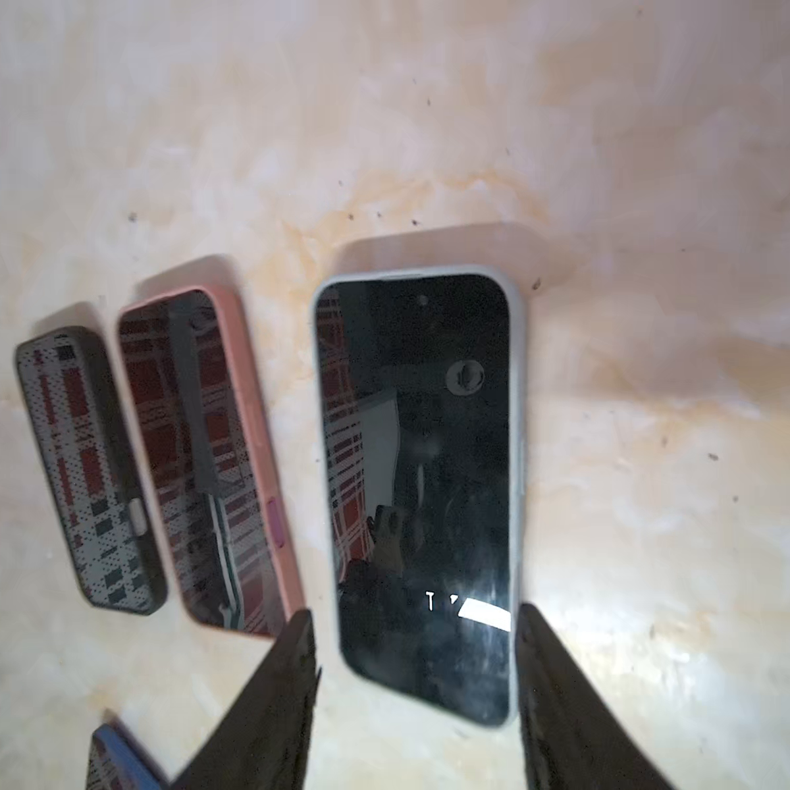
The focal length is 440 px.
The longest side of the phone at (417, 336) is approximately 14.6 cm.
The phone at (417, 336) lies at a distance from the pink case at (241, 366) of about 8.2 cm.
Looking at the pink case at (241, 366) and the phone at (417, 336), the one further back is the pink case.
